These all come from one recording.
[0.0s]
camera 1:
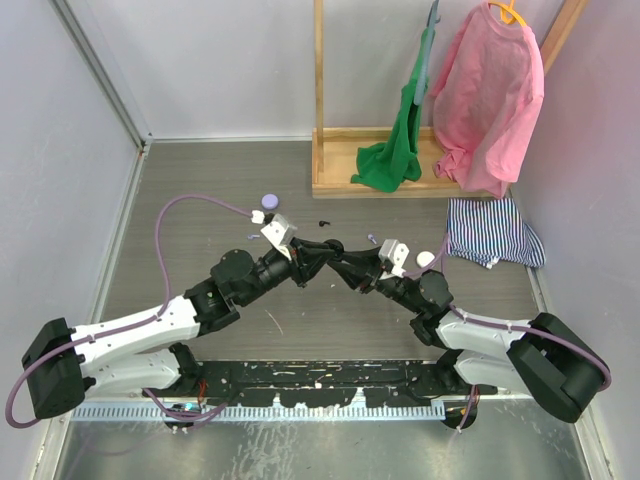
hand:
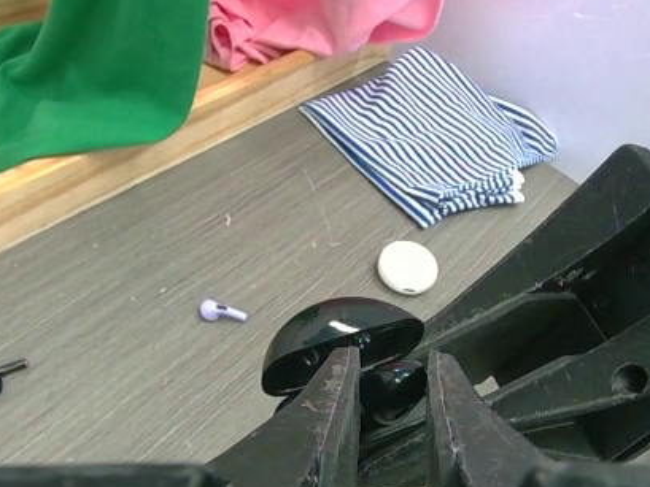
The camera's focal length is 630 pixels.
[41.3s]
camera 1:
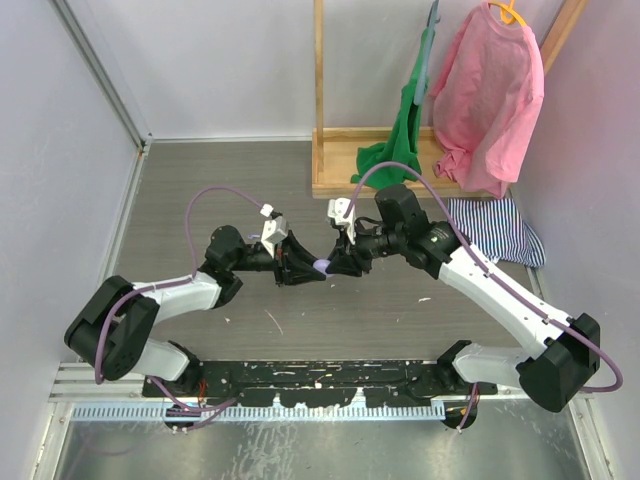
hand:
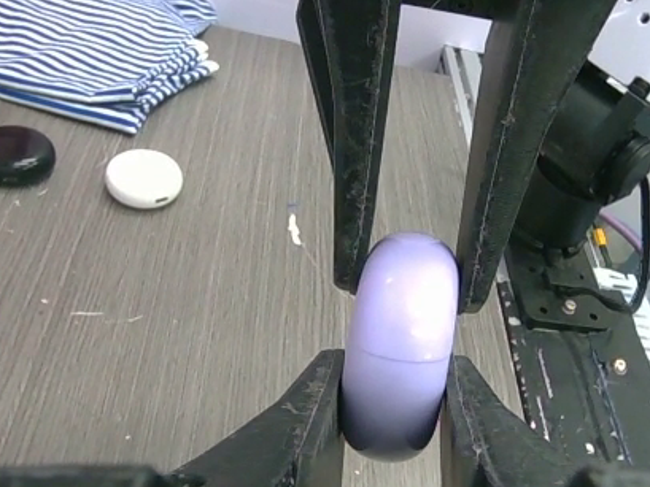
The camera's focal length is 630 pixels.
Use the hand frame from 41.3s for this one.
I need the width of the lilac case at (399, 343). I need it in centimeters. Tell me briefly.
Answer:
The real width of the lilac case at (399, 343) is roughly 2.0 cm.
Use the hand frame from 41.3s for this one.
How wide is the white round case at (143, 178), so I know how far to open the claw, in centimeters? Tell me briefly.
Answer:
In reality, the white round case at (143, 178) is 5.1 cm wide.
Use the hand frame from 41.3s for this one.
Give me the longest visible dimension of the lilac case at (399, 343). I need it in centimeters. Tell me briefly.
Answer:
The overall length of the lilac case at (399, 343) works out to 4.5 cm.
